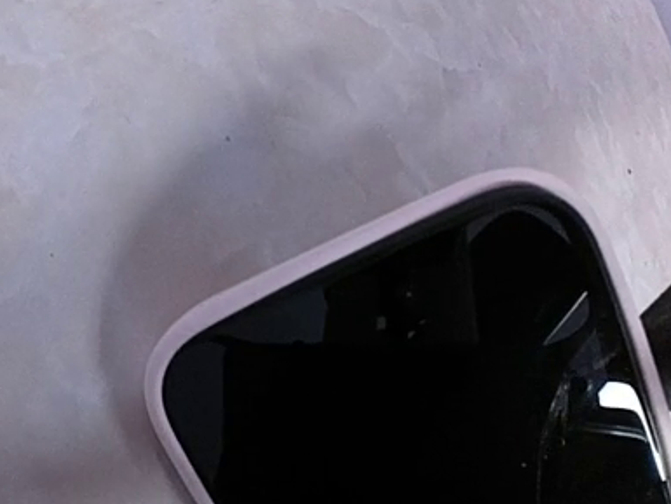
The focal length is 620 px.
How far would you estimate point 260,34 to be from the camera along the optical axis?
134mm

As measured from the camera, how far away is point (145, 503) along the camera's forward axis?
9.3cm

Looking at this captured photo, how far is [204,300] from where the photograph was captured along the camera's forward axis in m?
0.11

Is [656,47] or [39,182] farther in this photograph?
[656,47]

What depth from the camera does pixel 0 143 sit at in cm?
9.1

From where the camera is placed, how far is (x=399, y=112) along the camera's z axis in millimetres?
161

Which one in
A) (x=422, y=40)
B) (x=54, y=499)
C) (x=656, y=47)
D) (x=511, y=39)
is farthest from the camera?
(x=656, y=47)

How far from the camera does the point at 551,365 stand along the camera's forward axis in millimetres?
96

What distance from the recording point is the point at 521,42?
0.22 metres

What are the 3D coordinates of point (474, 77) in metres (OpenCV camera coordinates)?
(0.045, -0.057, 0.192)

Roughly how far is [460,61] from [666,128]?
22.7 centimetres

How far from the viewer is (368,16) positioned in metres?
0.16

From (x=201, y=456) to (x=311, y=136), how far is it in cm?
7.4

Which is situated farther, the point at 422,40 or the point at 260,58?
the point at 422,40

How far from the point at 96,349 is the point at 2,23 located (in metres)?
0.06

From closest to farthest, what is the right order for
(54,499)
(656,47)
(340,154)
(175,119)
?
(54,499) < (175,119) < (340,154) < (656,47)

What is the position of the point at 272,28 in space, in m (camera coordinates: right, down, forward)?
(-0.015, -0.052, 0.137)

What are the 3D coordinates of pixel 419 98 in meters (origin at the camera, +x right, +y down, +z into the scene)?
(0.023, -0.043, 0.168)

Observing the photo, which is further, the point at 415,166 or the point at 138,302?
the point at 415,166

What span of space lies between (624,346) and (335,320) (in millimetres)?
49

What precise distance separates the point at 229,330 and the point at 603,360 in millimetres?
63

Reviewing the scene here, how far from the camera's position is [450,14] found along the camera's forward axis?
192 millimetres

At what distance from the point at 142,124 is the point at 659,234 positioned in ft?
0.88
